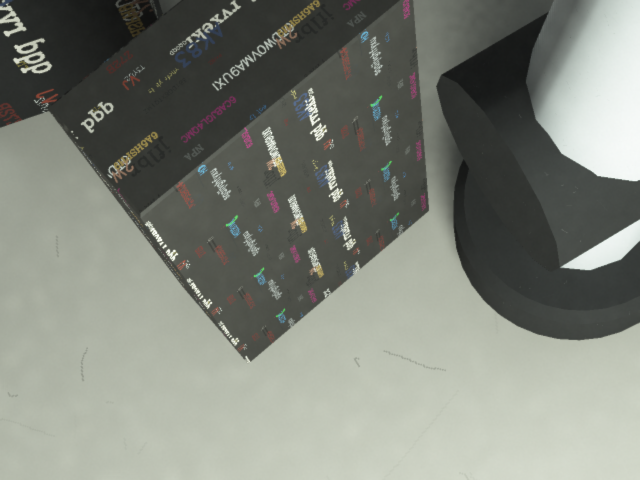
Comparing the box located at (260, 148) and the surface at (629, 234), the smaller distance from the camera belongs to the box located at (260, 148).
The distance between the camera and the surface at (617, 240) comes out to 471mm.
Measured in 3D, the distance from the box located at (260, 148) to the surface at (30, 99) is 214mm.
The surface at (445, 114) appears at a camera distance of 445mm.
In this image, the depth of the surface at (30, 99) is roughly 563mm.
